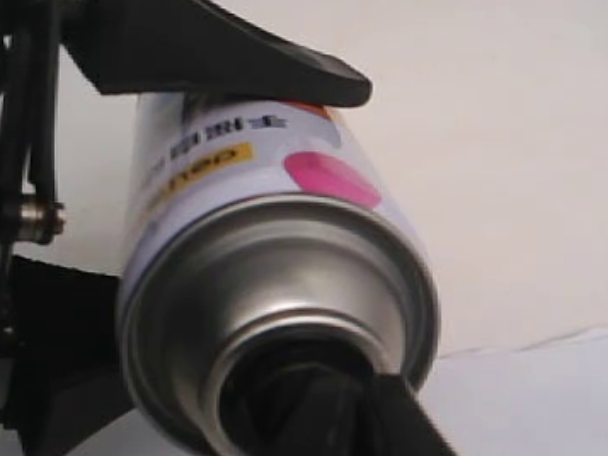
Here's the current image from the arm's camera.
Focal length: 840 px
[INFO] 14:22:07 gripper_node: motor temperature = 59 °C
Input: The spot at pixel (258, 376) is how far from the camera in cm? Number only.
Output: 13.2
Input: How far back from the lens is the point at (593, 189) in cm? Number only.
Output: 32.1
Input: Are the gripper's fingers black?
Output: Yes, the gripper's fingers are black.
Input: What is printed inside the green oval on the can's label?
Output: The oval is pink, not green, and looks blank
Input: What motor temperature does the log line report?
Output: The log line reports a motor temperature of 59 °C.
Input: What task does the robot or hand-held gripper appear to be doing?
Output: Gripping a spray-style can
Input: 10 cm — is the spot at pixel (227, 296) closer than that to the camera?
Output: no
